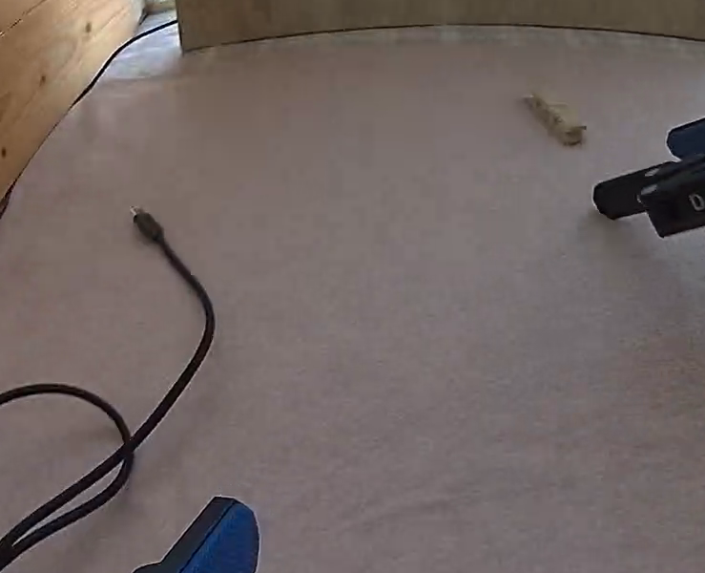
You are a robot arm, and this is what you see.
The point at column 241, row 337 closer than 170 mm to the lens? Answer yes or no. no
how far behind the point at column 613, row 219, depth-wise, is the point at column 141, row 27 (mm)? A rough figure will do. around 280 mm
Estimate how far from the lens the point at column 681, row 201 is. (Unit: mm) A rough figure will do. around 193 mm
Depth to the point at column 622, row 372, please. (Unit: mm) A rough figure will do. around 195 mm
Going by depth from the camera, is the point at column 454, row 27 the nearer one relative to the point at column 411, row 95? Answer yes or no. no
